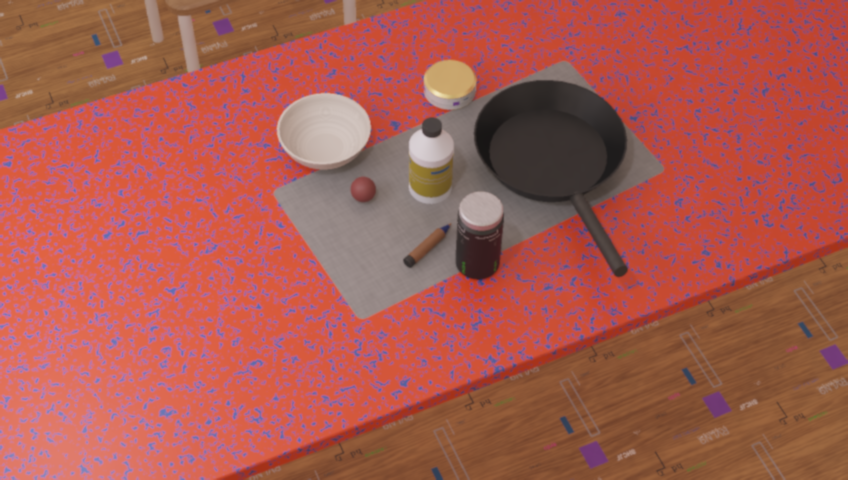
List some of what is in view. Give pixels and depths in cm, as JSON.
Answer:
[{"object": "pan", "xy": [554, 148], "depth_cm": 219.8}, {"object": "marker", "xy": [426, 246], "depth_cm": 206.5}]

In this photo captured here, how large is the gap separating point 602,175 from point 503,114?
7.58 inches

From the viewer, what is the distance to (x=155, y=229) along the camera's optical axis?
2100mm

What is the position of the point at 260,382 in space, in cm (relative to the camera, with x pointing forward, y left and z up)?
(194.3, 23.0, -20.0)

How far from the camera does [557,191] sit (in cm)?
214.7

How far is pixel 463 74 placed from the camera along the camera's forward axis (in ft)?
7.380

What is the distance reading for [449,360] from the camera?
1967 millimetres

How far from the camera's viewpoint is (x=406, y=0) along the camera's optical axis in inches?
142.08

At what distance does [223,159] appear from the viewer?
2183 mm

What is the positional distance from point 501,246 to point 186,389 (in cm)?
49.7

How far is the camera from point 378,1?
141.95 inches

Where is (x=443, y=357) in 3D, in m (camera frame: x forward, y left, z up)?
(1.970, -0.028, -0.167)

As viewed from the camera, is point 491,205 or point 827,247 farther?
point 827,247

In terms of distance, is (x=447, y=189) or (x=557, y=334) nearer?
(x=557, y=334)

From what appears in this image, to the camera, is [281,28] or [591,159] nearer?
[591,159]

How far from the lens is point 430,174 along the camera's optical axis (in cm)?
207.7

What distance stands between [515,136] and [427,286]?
32.2 cm

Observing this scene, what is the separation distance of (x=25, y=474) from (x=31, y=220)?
1.418ft
